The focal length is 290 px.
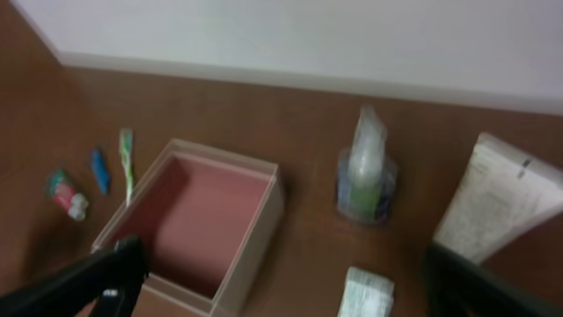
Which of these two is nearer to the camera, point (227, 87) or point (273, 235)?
point (273, 235)

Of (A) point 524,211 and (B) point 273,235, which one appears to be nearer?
(A) point 524,211

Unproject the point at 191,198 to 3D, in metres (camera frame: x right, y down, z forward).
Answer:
(-0.154, 0.073, 0.502)

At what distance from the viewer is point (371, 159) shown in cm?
34.1

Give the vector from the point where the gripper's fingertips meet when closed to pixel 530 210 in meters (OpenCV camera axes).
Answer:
(0.211, 0.010, 0.143)

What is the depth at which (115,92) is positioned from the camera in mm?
744

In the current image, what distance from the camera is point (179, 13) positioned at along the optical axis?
638mm

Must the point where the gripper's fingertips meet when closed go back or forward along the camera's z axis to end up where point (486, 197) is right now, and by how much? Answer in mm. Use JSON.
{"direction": "forward", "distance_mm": 163}

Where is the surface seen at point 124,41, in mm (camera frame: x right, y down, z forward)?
(-425, -317, 779)

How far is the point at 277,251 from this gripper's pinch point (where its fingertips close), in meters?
0.34

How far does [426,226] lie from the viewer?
1.352ft

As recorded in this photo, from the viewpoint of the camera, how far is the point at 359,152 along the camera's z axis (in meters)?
0.35

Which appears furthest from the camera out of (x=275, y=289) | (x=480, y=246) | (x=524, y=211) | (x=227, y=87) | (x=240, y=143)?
(x=227, y=87)

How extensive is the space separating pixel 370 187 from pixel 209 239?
0.26 meters

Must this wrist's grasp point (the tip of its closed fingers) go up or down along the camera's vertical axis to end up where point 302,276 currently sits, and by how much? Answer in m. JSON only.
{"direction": "down", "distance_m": 0.131}

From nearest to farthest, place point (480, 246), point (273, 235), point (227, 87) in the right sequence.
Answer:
1. point (480, 246)
2. point (273, 235)
3. point (227, 87)

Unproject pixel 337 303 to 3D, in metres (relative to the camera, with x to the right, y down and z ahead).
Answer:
(0.076, 0.190, 0.369)

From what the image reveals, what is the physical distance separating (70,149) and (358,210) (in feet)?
2.06

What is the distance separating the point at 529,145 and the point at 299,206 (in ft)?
1.29

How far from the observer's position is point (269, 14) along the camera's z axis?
0.56m

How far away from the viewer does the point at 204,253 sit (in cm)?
43.5

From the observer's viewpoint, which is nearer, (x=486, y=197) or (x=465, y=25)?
(x=486, y=197)

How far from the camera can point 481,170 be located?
25.1 centimetres

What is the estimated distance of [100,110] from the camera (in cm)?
70.8

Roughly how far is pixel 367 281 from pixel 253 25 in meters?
0.52

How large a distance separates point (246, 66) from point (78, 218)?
1.545ft

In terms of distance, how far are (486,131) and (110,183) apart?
0.70 m
